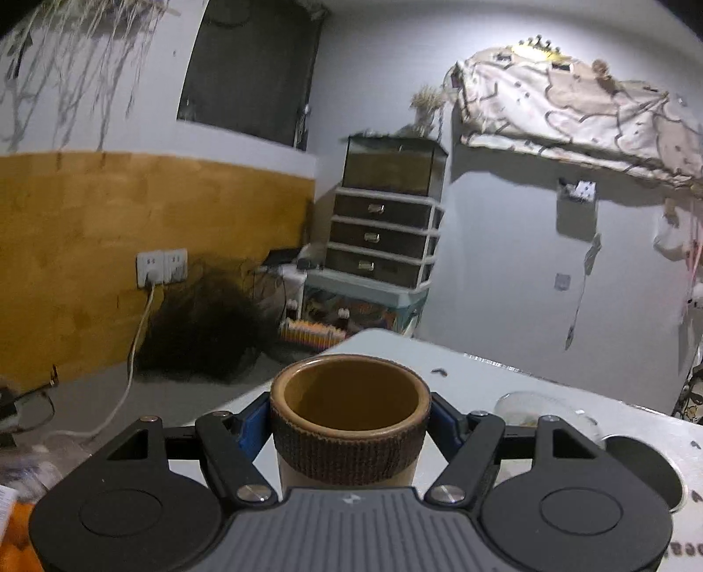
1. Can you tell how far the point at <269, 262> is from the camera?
about 44 in
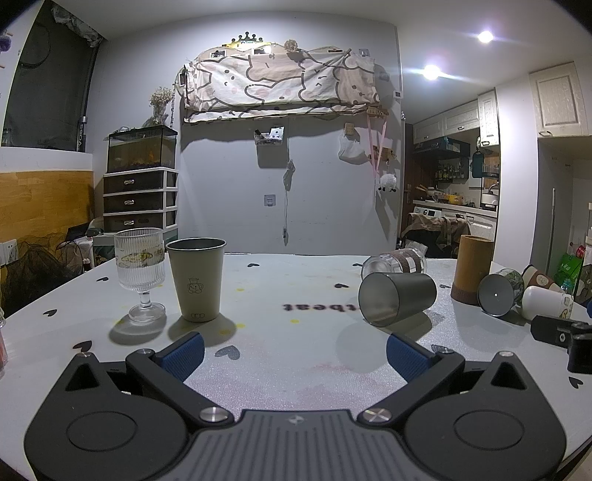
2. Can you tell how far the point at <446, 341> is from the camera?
about 12 in
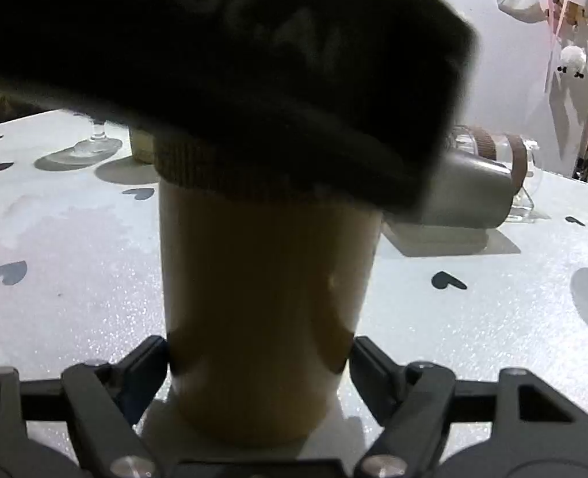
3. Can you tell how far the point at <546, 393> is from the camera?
about 3 in
